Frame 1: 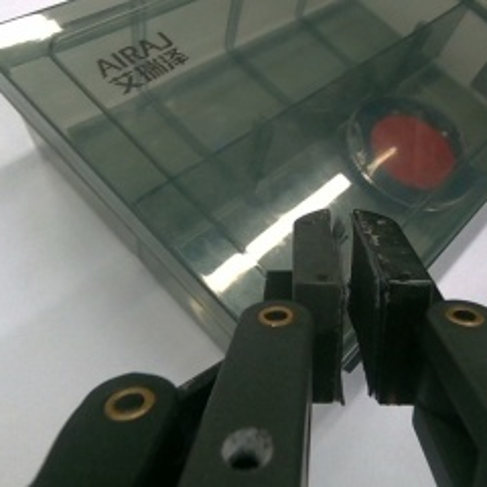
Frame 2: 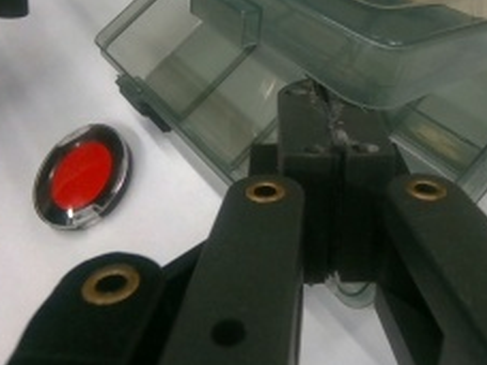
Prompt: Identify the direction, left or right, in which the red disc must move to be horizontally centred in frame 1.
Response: left

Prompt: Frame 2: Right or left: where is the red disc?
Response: left

